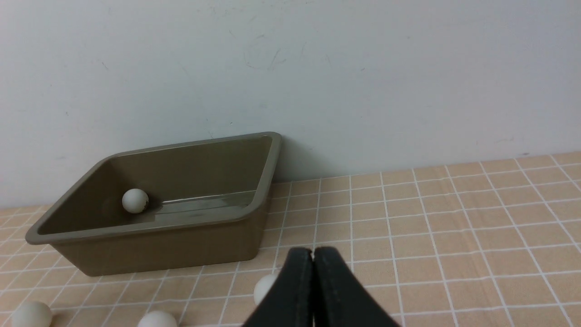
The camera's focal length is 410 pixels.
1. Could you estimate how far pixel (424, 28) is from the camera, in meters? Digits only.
0.537
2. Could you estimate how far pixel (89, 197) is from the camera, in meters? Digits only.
0.612
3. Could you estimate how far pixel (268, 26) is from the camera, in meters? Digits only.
0.558
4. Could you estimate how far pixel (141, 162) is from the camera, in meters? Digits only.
0.667
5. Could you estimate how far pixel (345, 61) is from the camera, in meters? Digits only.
0.571
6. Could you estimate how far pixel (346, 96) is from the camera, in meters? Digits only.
0.598
